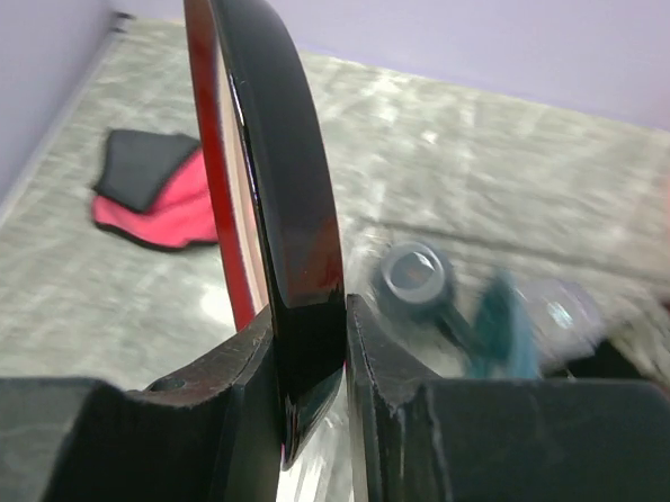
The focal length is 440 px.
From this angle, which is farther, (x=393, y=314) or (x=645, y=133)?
(x=645, y=133)

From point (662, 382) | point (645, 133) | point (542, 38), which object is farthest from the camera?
point (645, 133)

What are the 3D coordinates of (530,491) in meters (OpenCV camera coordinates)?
(0.013, 0.016, 0.030)

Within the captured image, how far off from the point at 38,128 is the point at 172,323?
38.7cm

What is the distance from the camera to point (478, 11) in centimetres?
48.9

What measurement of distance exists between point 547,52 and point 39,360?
693 mm

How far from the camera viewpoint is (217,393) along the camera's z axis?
0.067 meters

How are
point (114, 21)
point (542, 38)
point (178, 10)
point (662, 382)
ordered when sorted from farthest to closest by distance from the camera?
point (114, 21), point (178, 10), point (542, 38), point (662, 382)

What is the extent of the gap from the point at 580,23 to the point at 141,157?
53.4cm

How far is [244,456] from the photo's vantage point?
0.262 feet

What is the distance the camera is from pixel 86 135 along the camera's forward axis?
2.047 feet

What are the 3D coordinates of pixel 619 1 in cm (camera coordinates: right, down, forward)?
(27.5, -24.1, 42.3)

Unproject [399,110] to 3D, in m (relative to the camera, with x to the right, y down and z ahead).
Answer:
(0.085, -0.185, 0.585)

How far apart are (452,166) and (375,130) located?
0.110 metres

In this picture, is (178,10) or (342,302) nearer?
(342,302)

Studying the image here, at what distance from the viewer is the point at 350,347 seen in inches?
4.18

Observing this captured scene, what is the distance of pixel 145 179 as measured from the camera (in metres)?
0.560

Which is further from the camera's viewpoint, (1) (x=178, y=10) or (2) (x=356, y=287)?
(1) (x=178, y=10)

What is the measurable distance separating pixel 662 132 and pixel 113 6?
2.682ft

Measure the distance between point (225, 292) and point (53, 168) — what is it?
32.2 centimetres

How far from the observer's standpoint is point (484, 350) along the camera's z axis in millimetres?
388

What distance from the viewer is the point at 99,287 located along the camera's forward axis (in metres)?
0.543

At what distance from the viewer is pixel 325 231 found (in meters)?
0.116
